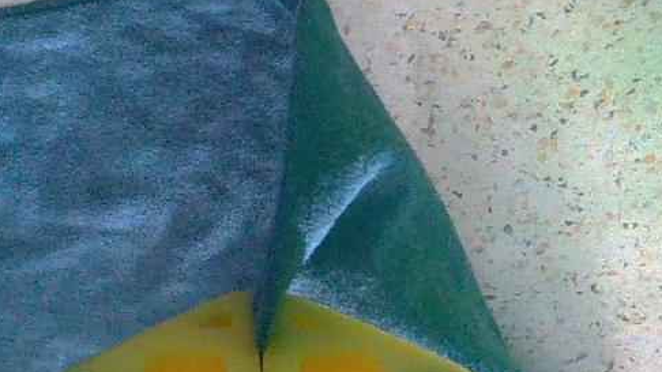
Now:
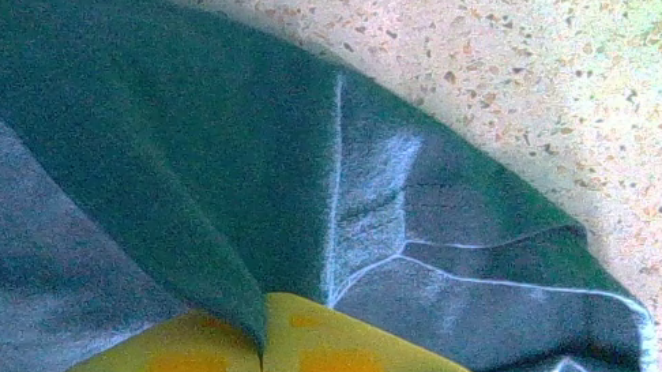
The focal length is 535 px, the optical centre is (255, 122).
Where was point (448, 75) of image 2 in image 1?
[506, 228]
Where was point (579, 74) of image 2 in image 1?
[625, 225]
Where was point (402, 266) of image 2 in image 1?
out of view
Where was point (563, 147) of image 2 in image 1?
[607, 287]
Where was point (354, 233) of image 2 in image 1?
hidden
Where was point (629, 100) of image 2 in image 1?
out of view
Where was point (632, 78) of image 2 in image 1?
out of view
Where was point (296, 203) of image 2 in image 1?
hidden
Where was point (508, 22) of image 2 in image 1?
[563, 183]
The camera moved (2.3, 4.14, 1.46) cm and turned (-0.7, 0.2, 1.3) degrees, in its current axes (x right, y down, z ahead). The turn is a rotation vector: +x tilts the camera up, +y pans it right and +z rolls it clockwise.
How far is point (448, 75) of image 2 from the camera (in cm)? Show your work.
Match in image 1: (506, 228)
Lens distortion: small
Without the rotation = (506, 228) rotated by (0.7, -0.2, -1.3) degrees = (505, 215)
Disparity in y = 215 - 75 = 140 px
Pixels from centre = 215 - 122 = 93 px
Depth = (focal length * move down - pixels from centre * move ahead) / disparity = (535 * 4.14 - 93 * 1.46) / 140 = (2214.9 - 135.78) / 140 = 2079.12 / 140 = 14.9 cm
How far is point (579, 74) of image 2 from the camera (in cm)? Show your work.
Match in image 1: (625, 225)
Lens distortion: small
Without the rotation = (625, 225) rotated by (0.7, -0.2, -1.3) degrees = (624, 210)
Disparity in y = 210 - 74 = 136 px
Pixels from centre = 210 - 122 = 88 px
Depth = (focal length * move down - pixels from centre * move ahead) / disparity = (535 * 4.14 - 88 * 1.46) / 136 = (2214.9 - 128.48) / 136 = 2086.42 / 136 = 15.3 cm
